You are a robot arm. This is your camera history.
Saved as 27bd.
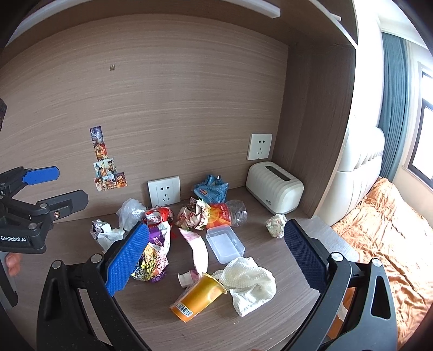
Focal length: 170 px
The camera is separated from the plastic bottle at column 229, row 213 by 38 centimeters.
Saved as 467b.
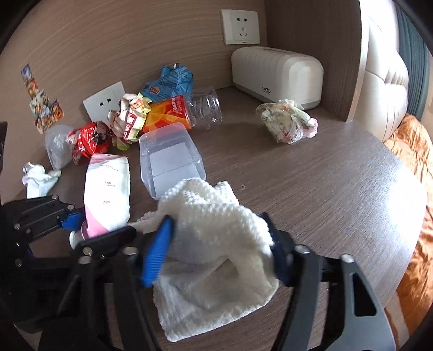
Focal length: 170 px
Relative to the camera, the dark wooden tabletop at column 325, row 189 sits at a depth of 13 centimeters.
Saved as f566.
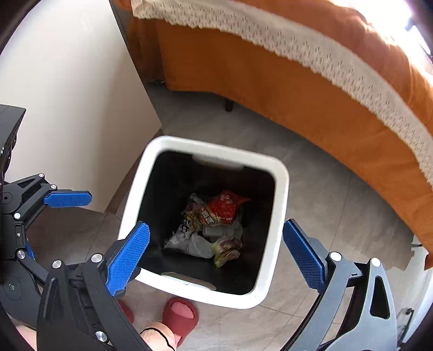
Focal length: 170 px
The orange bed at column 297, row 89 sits 29 centimeters from the camera.
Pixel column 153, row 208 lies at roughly 26 centimeters from the camera.
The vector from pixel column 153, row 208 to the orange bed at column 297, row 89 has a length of 38 centimeters.
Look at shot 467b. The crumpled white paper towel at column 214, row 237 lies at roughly 9 centimeters from the camera.
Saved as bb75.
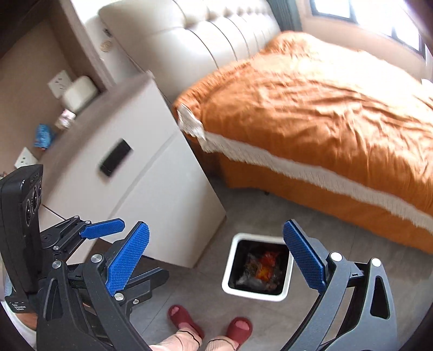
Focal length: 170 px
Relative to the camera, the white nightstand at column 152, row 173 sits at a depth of 37 centimeters.
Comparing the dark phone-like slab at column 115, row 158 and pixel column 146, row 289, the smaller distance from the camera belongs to pixel column 146, row 289.
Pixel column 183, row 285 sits 72 centimeters from the camera.
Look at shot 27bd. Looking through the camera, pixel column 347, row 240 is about 64 centimeters away.
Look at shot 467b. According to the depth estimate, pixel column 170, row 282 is 9 centimeters from the camera.
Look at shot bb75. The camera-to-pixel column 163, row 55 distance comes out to 47 centimeters.
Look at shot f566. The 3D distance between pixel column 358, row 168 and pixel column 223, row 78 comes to 48 centimeters.
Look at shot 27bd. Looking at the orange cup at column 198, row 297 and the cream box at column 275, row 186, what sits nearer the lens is the orange cup.
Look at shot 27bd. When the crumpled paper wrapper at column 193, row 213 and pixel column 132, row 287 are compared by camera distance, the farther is the crumpled paper wrapper at column 193, row 213.
